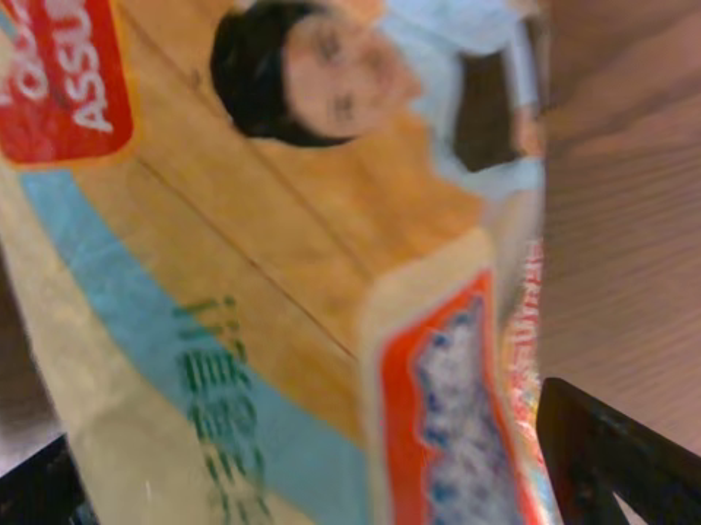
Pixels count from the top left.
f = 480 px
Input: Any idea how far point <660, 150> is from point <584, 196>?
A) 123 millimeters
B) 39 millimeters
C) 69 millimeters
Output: B) 39 millimeters
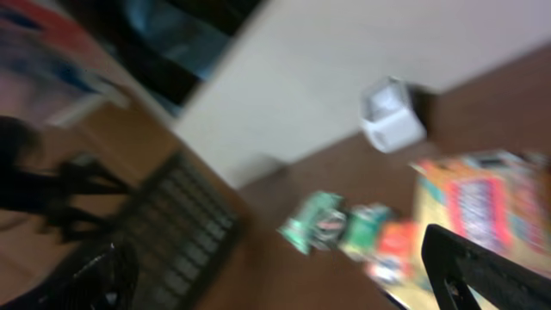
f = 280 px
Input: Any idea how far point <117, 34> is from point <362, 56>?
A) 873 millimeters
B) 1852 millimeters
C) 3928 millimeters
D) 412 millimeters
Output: A) 873 millimeters
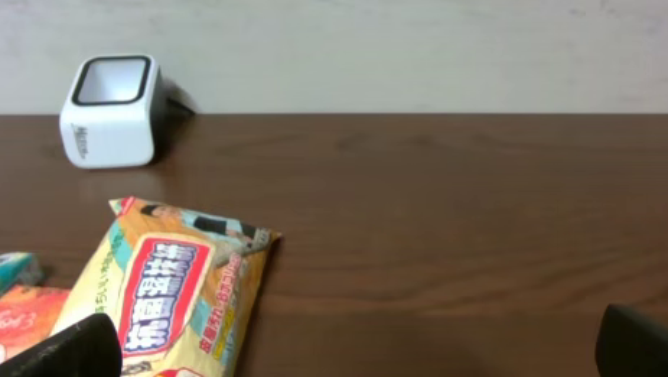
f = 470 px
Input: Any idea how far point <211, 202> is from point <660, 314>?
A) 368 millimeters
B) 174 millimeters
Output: A) 368 millimeters
